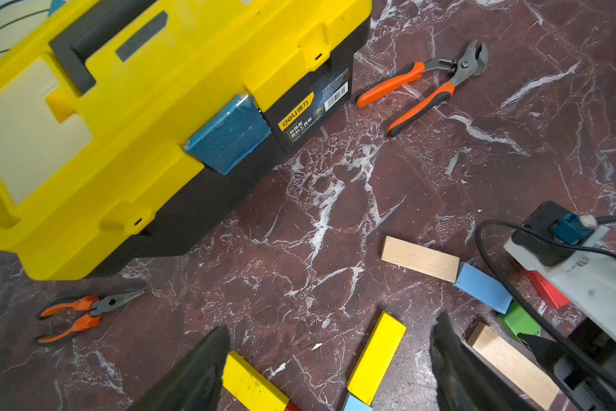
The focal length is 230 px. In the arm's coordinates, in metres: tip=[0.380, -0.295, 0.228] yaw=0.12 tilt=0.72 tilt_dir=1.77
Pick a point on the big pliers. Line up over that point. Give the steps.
Big pliers: pixel (444, 92)
Where the gripper would land: (339, 288)
Gap right in the picture ≈ 0.149 m
Gap up in the picture ≈ 0.244 m
Picture right, in the arm's axes = (cos(yaw), sin(yaw)) = (cos(0.12), sin(0.12)) = (0.993, 0.120)
Picture up, in the arm's axes = (-sin(yaw), cos(yaw)) = (-0.120, 0.993)
Move = gap right * picture right + gap up * picture up = 0.149 * (0.993, 0.120) + 0.244 * (-0.120, 0.993) = (0.119, 0.260) m
Target = tip + move = (0.380, -0.295) + (0.119, 0.260) = (0.499, -0.035) m
Distance to move = sqrt(0.119^2 + 0.260^2) = 0.286 m
Already lined up (within 0.02 m)? 0.286 >= 0.02, so no
